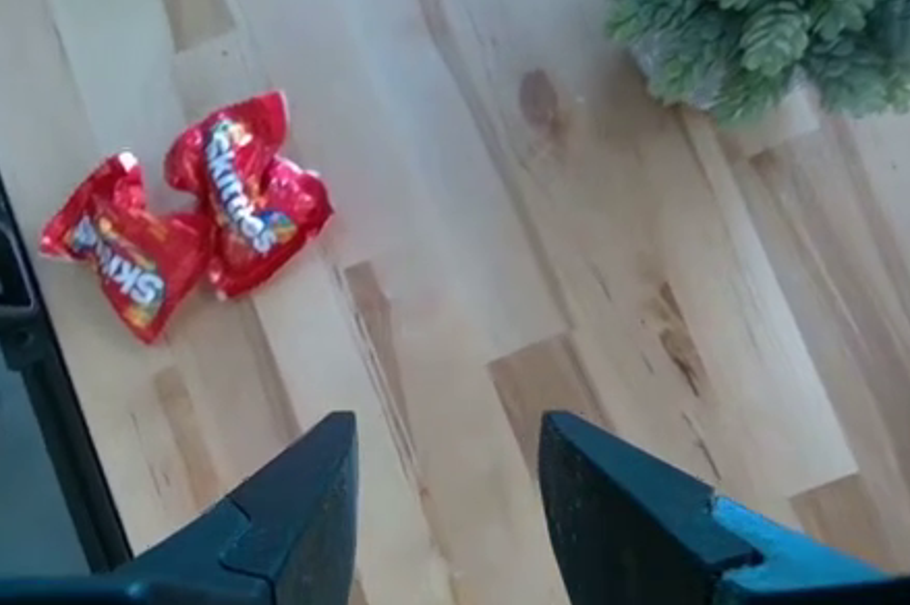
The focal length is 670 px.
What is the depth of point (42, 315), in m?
0.315
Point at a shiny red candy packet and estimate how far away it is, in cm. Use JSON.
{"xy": [264, 197], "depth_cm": 29.4}
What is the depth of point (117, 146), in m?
0.318
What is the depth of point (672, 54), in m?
0.227
